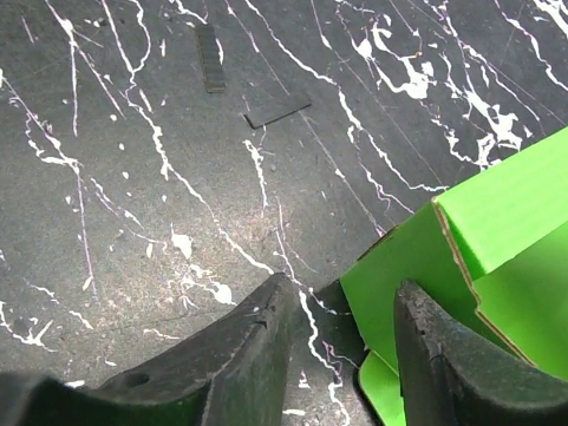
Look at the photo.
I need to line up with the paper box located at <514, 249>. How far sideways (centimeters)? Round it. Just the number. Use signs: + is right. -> 4
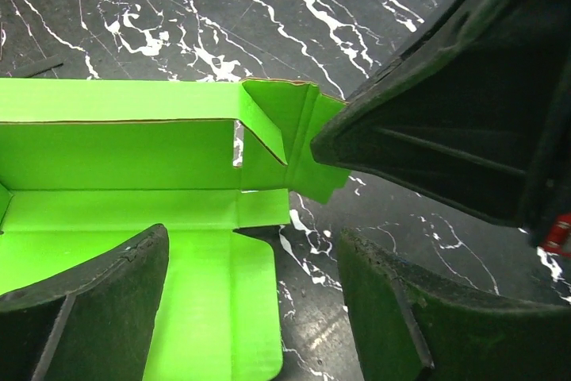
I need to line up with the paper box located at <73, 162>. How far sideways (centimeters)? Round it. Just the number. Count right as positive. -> -9
